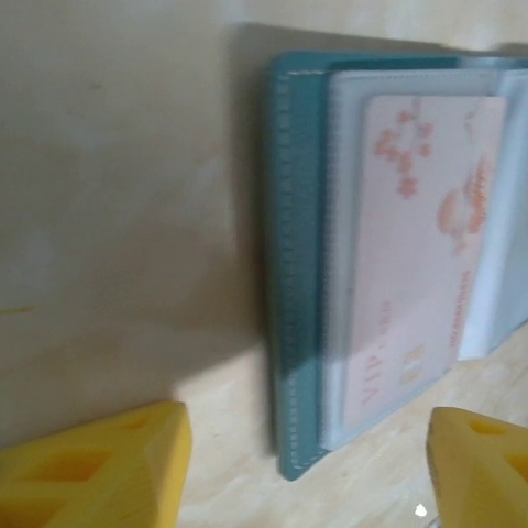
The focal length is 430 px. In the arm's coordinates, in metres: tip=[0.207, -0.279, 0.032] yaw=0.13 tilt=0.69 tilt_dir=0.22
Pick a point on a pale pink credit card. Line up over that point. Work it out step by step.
Pale pink credit card: pixel (422, 253)
Where the gripper would land: (273, 393)
Offset right in the picture ≈ 0.044 m
Offset up in the picture ≈ 0.028 m
Picture right, in the arm's axes = (cos(yaw), sin(yaw)) = (cos(0.13), sin(0.13)) = (0.992, 0.130)
Picture up, in the arm's axes = (-sin(yaw), cos(yaw)) = (-0.130, 0.992)
Move = offset right × picture right + offset up × picture up = 0.044 × (0.992, 0.130) + 0.028 × (-0.130, 0.992) = (0.040, 0.033) m
Goal = tip + move = (0.207, -0.279) + (0.040, 0.033) = (0.247, -0.246) m
Length of the move = √(0.040² + 0.033²) = 0.052 m
Lined up already (within 0.02 m)? 0.052 ≥ 0.02, so no
